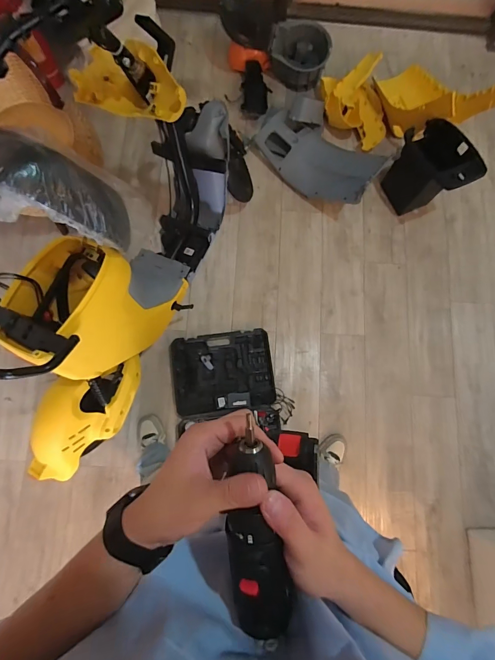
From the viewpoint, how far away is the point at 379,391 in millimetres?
1465

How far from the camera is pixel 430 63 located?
1618mm

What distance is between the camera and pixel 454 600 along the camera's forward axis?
1348 millimetres

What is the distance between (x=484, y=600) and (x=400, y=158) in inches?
71.42

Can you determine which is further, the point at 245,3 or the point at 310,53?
the point at 310,53

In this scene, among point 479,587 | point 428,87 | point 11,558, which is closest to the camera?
point 11,558

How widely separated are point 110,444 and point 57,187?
40.80 inches

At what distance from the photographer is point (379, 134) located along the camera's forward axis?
1.528 m

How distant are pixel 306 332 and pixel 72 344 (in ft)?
3.169

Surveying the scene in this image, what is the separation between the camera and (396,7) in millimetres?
1749

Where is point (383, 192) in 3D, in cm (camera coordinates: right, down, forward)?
(62.8, -63.3, 152.9)

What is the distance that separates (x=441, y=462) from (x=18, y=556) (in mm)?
1662

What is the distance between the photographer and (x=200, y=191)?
125.3 cm

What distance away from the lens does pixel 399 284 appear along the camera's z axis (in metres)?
1.530

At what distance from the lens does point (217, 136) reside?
3.445 feet

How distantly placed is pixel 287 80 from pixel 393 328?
1282 mm

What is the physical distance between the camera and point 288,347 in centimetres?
147.5

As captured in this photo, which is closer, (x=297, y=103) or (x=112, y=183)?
(x=112, y=183)

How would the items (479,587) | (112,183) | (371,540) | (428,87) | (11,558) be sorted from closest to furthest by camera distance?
(371,540), (112,183), (11,558), (479,587), (428,87)

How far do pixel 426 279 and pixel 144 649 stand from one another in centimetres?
162.6

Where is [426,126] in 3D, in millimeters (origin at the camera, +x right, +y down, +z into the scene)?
(724, -823, 1346)

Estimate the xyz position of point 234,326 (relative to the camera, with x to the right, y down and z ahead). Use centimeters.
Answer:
(-5.6, -1.4, 146.8)

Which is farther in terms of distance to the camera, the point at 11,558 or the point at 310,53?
the point at 310,53
